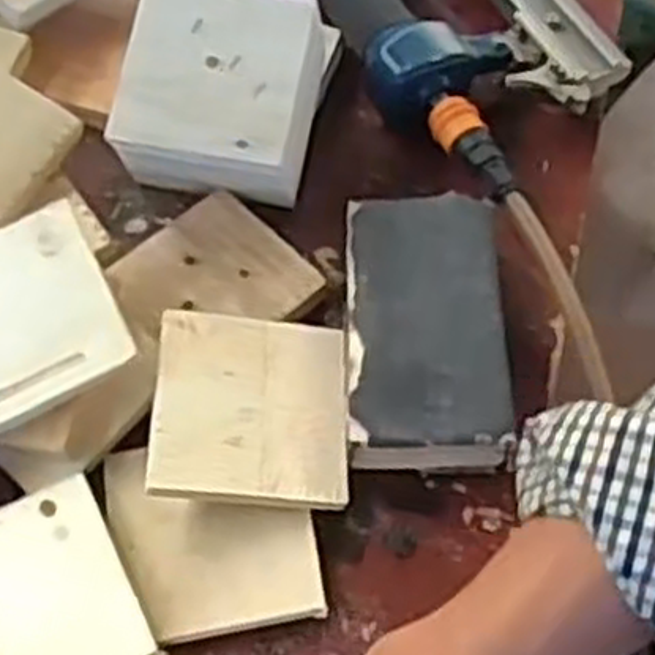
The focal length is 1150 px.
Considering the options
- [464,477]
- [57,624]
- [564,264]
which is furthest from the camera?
[564,264]

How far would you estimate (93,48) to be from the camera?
2.128 feet

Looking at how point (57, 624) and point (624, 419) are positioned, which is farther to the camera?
point (57, 624)

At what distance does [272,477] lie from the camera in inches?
20.34

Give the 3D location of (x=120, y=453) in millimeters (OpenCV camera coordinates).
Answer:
(-96, 59, 540)

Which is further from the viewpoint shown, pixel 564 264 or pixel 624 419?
pixel 564 264

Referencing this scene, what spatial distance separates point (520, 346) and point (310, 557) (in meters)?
0.16

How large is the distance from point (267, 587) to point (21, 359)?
151 mm

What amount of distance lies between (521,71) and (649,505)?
1.046ft

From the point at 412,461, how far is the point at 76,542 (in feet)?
0.52

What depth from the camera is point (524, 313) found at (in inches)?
23.56

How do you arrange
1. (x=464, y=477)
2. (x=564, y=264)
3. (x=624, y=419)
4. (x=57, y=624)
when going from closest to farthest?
(x=624, y=419)
(x=57, y=624)
(x=464, y=477)
(x=564, y=264)

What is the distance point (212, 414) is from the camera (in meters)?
0.52

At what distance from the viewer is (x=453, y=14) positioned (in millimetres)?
697

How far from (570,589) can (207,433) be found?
185 mm

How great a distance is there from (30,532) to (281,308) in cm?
15.9

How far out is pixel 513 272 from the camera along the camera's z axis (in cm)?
60.9

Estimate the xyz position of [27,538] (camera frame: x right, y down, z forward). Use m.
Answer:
(-0.130, 0.091, 0.503)

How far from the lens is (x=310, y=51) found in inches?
22.08

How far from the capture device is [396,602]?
0.51 m

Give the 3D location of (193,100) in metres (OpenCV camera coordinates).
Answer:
(-0.066, -0.112, 0.559)

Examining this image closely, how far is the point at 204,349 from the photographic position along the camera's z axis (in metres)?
0.54
